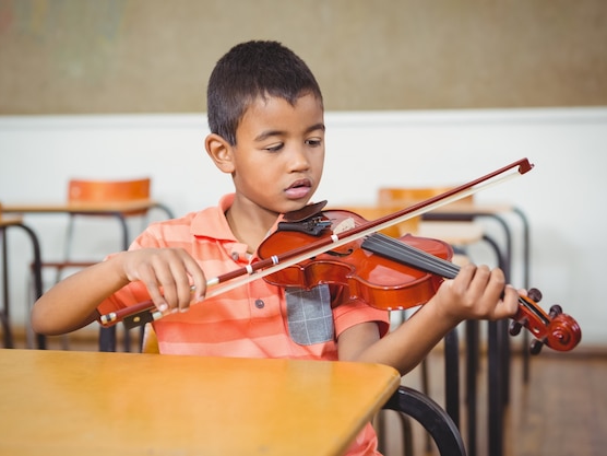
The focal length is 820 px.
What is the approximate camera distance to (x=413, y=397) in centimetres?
87

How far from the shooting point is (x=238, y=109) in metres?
1.27

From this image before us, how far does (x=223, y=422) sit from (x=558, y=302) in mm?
3515

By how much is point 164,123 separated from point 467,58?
1556mm

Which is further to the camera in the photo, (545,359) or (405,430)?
(545,359)

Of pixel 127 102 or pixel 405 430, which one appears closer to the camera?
pixel 405 430

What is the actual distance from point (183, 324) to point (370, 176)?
2922 mm

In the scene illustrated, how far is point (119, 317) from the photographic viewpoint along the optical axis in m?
0.89

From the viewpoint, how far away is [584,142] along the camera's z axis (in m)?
3.79

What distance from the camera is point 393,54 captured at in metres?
3.98

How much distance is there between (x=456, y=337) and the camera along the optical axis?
1.61 metres

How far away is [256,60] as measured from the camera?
1.30 meters

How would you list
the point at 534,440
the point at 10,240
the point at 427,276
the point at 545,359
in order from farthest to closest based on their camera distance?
the point at 10,240, the point at 545,359, the point at 534,440, the point at 427,276

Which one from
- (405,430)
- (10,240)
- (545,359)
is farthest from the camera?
(10,240)

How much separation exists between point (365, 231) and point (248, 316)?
8.4 inches

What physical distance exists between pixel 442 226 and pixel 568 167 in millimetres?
1429

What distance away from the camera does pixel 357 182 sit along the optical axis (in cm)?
407

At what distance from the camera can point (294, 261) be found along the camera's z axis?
1032mm

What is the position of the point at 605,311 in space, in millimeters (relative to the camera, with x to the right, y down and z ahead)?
(1428, 393, 3854)

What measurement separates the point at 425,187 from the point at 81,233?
6.13 feet

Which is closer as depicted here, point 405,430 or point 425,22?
point 405,430

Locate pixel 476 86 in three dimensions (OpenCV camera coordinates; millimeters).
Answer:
(827, -673, 3899)

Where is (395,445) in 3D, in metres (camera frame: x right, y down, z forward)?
(0.29, 0.68, 2.55)
